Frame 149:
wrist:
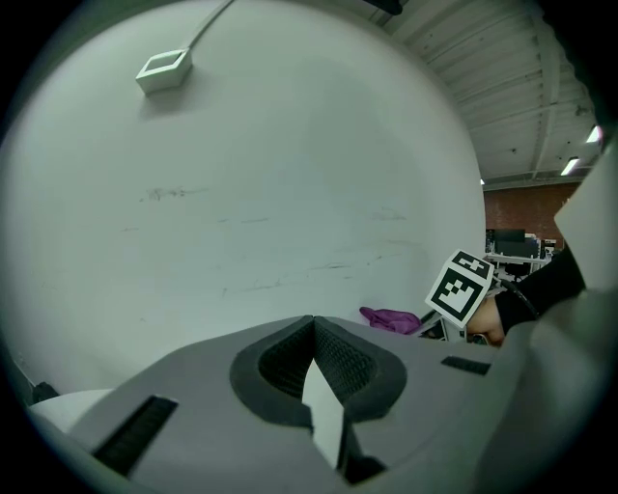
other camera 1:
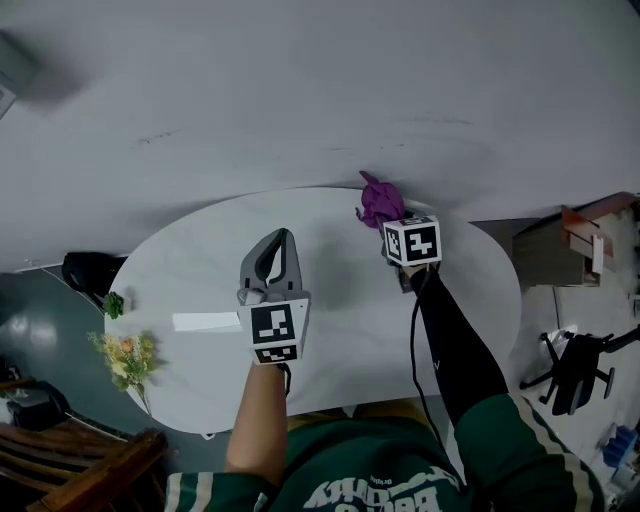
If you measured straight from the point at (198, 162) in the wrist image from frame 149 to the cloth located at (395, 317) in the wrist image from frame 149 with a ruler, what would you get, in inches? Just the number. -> 17.0
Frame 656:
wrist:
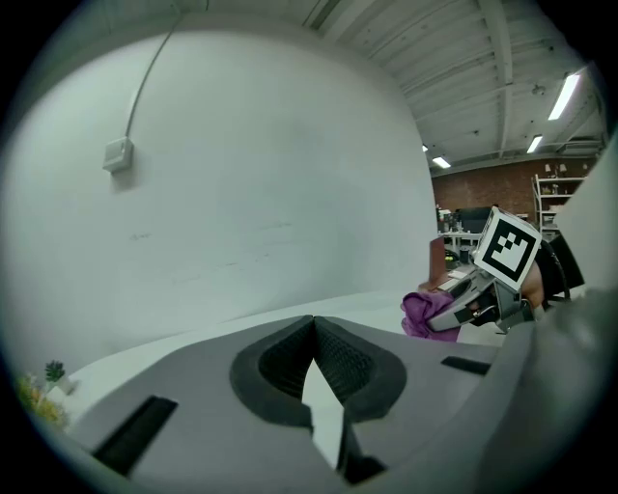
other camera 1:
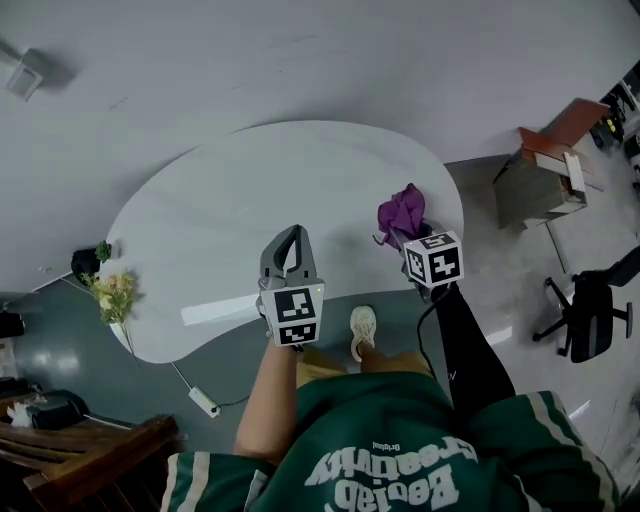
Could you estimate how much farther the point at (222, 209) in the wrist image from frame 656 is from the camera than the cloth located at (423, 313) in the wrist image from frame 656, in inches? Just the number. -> 8.3
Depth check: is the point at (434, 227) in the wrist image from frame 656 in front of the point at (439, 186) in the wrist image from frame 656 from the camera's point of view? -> yes
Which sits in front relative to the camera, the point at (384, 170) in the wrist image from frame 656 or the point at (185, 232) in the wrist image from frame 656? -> point at (185, 232) in the wrist image from frame 656
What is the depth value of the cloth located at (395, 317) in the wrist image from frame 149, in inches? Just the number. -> 9.6
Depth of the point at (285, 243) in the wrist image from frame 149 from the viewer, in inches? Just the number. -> 8.6
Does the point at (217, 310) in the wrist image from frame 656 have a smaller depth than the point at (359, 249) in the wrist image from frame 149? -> no
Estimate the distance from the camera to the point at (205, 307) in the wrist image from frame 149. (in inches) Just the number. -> 7.0
